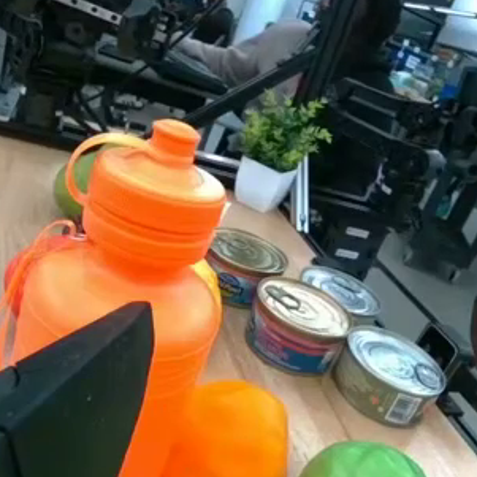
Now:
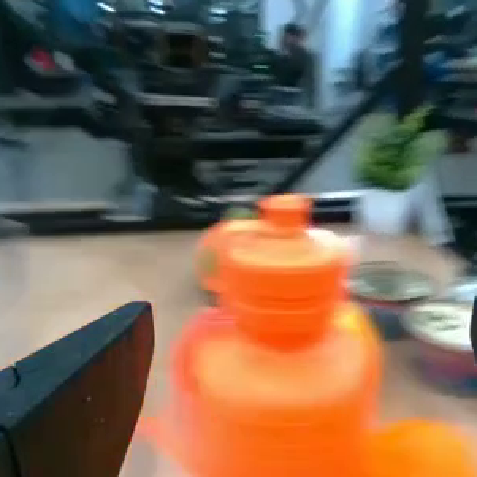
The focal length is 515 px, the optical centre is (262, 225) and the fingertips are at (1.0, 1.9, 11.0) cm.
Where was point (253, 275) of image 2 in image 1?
[126, 194]
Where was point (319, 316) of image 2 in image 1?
[184, 254]
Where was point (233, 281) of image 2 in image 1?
[102, 195]
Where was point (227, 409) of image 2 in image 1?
[58, 329]
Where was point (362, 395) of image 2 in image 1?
[201, 345]
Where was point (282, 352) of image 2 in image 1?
[134, 283]
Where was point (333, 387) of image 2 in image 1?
[176, 330]
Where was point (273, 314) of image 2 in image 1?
[136, 241]
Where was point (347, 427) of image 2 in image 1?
[179, 372]
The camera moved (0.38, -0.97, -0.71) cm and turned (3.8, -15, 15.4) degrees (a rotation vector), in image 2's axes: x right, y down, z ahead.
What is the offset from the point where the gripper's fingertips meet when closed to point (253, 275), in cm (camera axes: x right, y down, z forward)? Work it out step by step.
In image 1: (126, 194)
Lens distortion: small
Corrected for the turn = (126, 194) rotated by (-3.8, 15, -15.4) degrees = (264, 247)
Shift in y = 247 − 275 = -28 px
Pixels from centre = 247 − 225 = 22 px
Depth = (focal length × move down − pixels from centre × move ahead) ÷ shift = (515 × (-0.97) − 22 × (-0.71)) ÷ (-28) = (-499.55 − (-15.62)) ÷ (-28) = -483.93 ÷ (-28) = 17.3 cm
Right of the camera = (x − centre x) × depth ÷ focal length = (253 − 262) × 17.3 ÷ 515 = -0.3 cm
Down from the camera = (y − centre y) × depth ÷ focal length = (275 − 225) × 17.3 ÷ 515 = 1.7 cm
From the fingertips = (right, down, depth) − fingertips = (-0.3, 1.7, 17.3) − (1.0, 1.9, 11.0) = (-1.3, -0.2, 6.3) cm
If I closed now, would that point be between the fingertips? no
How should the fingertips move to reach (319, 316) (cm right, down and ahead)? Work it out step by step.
In image 1: (184, 254)
Lens distortion: small
Corrected for the turn = (184, 254) rotated by (-3.8, 15, -15.4) degrees = (333, 290)
Shift in y = 290 − 316 = -26 px
Pixels from centre = 290 − 225 = 65 px
Depth = (focal length × move down − pixels from centre × move ahead) ÷ shift = (515 × (-0.97) − 65 × (-0.71)) ÷ (-26) = (-499.55 − (-46.15)) ÷ (-26) = -453.4 ÷ (-26) = 17.4 cm
Right of the camera = (x − centre x) × depth ÷ focal length = (319 − 262) × 17.4 ÷ 515 = 1.9 cm
Down from the camera = (y − centre y) × depth ÷ focal length = (316 − 225) × 17.4 ÷ 515 = 3.1 cm
From the fingertips = (right, down, depth) − fingertips = (1.9, 3.1, 17.4) − (1.0, 1.9, 11.0) = (0.9, 1.2, 6.4) cm
If I closed now, would that point be between the fingertips? no
